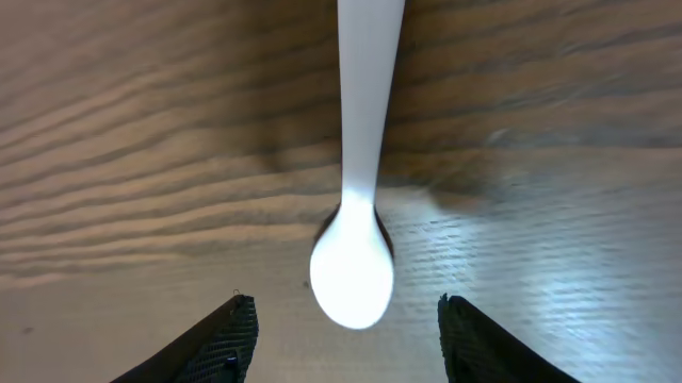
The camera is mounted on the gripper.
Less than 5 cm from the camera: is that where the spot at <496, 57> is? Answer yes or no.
No.
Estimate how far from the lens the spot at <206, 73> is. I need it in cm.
12.7 cm.
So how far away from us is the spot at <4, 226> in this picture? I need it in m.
0.184 m.
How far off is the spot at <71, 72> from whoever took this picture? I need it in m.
0.141 m.
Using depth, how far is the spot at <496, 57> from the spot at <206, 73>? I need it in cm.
9.9 cm.
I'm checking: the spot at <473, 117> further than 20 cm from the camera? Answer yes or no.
No.
